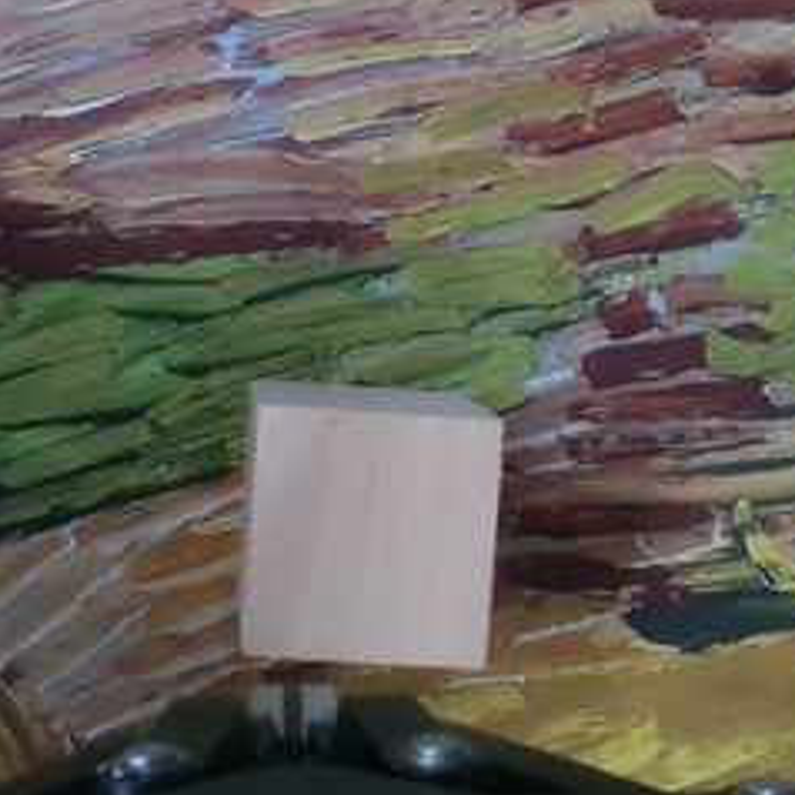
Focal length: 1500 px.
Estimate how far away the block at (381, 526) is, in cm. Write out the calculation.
Actual size: about 5.9 cm
Endpoints: (247, 518), (491, 533)
Size in pixels = sqrt((491 - 247)^2 + (533 - 518)^2) = 244 px
Distance = focal length * actual size / size in pixels = 1500 * 5.9 / 244 = 36.3 cm
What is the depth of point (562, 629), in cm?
42.1
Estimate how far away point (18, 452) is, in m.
0.411
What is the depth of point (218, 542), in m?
0.415
